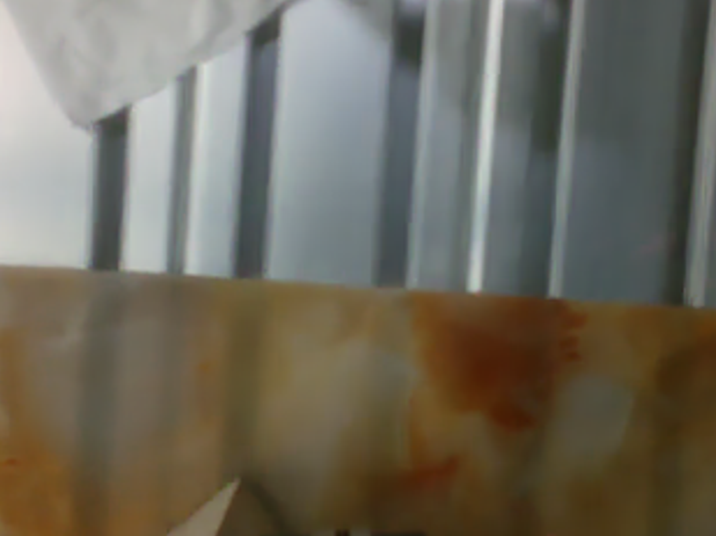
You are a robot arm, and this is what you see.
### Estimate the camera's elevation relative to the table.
0.290 meters

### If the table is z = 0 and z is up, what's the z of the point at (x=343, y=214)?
0.000 meters

